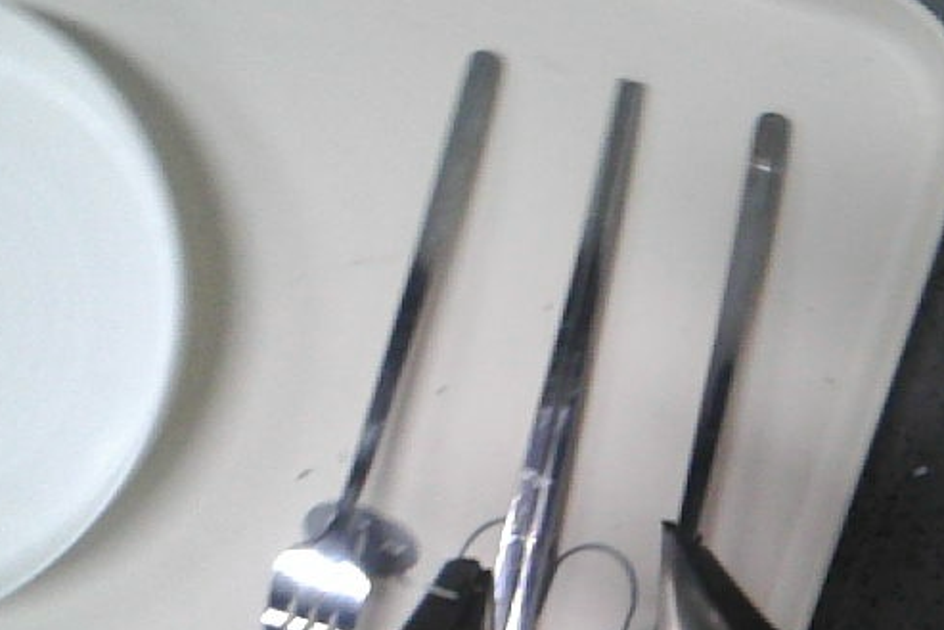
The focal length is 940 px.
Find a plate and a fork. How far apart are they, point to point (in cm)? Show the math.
Plate: at (67, 297), depth ≈ 25.8 cm
Fork: at (324, 575), depth ≈ 24.8 cm
Difference across the image ≈ 10.3 cm
Depth difference = 25.8 − 24.8 = 1.0 cm
Straight-line distance = √(difference across the image² + depth difference²) = √(10.3² + 1.0²) = 10.3 cm
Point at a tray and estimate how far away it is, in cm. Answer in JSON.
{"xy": [286, 66], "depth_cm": 26.1}
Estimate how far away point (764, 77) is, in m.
0.247
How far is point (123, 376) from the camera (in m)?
0.253
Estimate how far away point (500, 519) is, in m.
0.245
